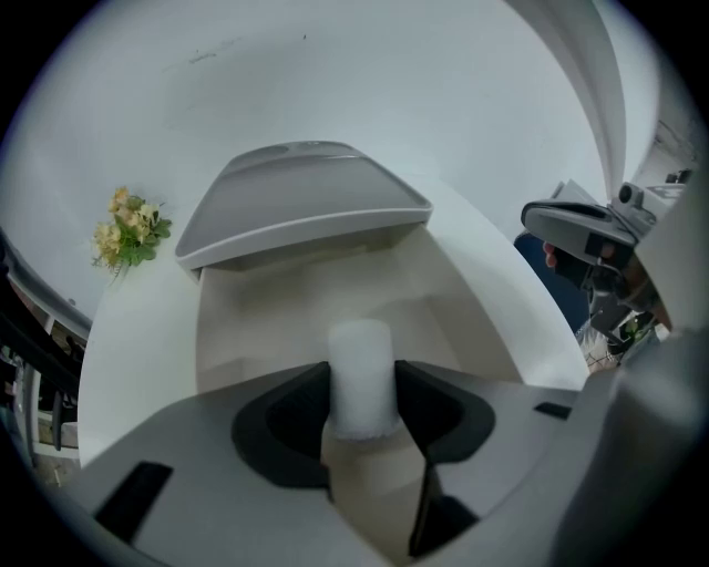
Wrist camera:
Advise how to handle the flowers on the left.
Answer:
Gently, by the base, without crushing the petals.
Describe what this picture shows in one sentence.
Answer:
A gripper with black fingers holds a white cylinder over an open pale container with a grey panel, on a white surface with a bunch of yellow flowers to the left and another gripper device to the right.
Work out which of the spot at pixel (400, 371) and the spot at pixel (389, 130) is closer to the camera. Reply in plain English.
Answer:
In this photo, of the spot at pixel (400, 371) and the spot at pixel (389, 130), the one closer to the camera is the spot at pixel (400, 371).
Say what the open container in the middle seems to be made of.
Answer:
It seems to be made of smooth, hard plastic.
